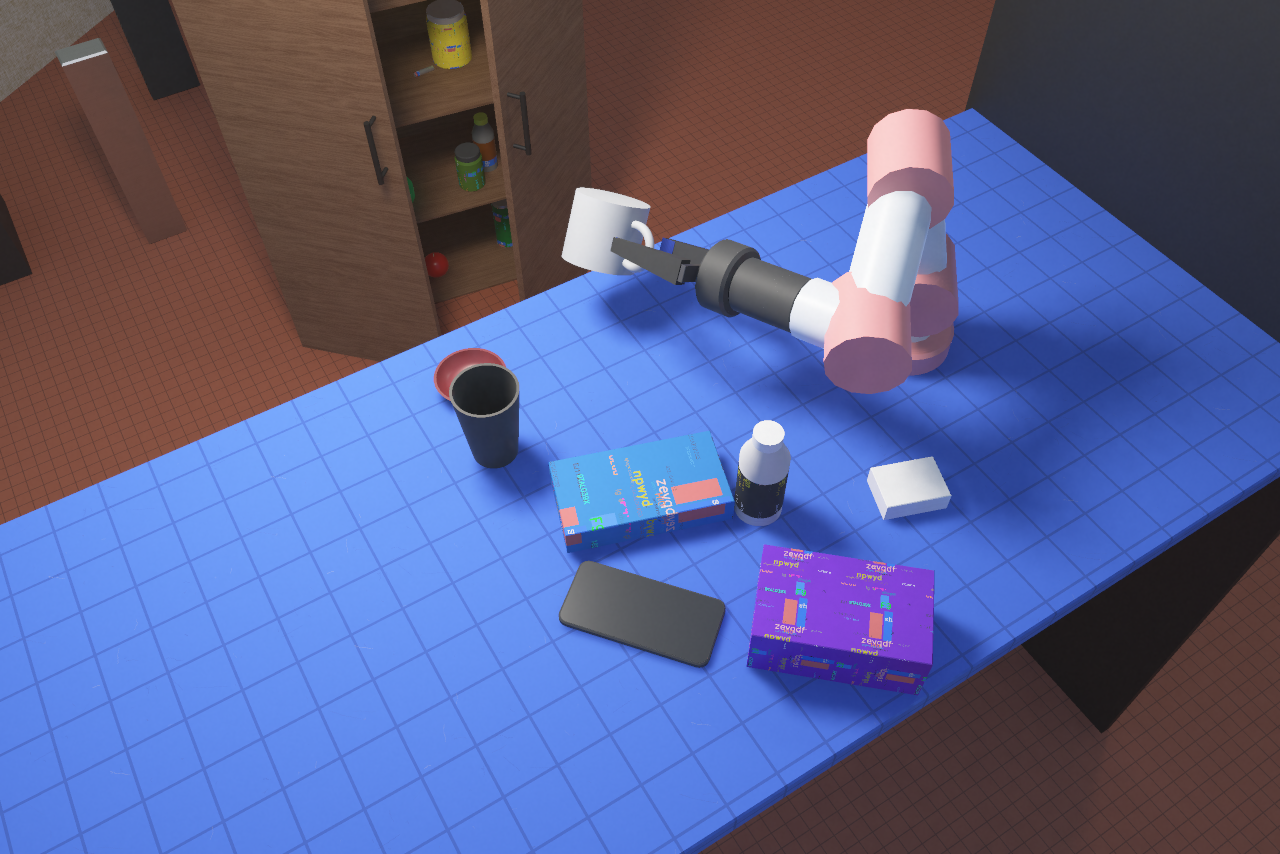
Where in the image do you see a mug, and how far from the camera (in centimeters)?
(601, 228), 118.9 centimeters

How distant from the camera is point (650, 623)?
3.432 feet

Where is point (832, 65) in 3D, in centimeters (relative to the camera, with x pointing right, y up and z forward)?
(56.4, 105.9, 316.8)

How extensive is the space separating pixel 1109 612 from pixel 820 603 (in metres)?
0.991

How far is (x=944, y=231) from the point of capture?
112.4cm

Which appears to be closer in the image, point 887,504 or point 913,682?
point 913,682

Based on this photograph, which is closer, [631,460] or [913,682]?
[913,682]

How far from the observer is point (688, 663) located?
102.4 centimetres

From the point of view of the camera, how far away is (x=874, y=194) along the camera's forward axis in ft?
3.457

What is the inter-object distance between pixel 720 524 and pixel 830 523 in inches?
4.50

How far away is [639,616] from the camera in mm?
1051

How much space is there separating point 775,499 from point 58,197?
98.23 inches

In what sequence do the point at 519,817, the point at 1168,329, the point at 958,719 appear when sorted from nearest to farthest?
the point at 519,817
the point at 1168,329
the point at 958,719

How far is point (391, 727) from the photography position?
99.2 cm

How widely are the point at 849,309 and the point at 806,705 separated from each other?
373 millimetres

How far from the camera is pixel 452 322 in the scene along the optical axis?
2551 mm

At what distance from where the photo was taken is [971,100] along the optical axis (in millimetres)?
1544

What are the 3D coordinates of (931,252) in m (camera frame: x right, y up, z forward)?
(0.304, 0.182, 1.127)
